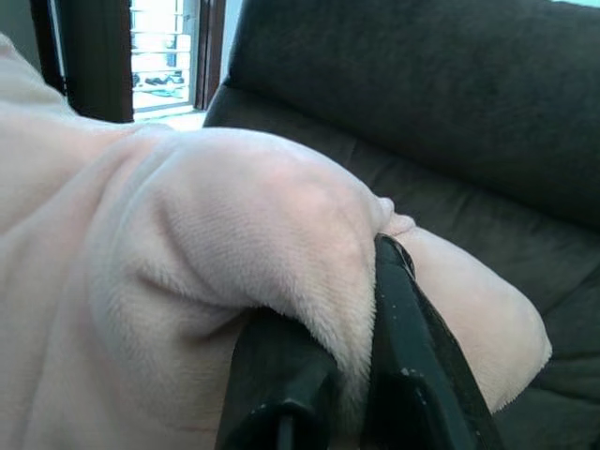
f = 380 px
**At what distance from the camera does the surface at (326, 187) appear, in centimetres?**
Roughly 6.6 cm.

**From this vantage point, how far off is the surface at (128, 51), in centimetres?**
Roughly 106.1 cm.

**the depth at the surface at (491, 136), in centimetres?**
Roughly 41.5 cm.

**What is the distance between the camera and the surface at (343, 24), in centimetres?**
Roughly 46.4 cm.

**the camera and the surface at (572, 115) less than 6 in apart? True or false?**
False.

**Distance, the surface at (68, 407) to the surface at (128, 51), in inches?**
Roughly 46.6 in.

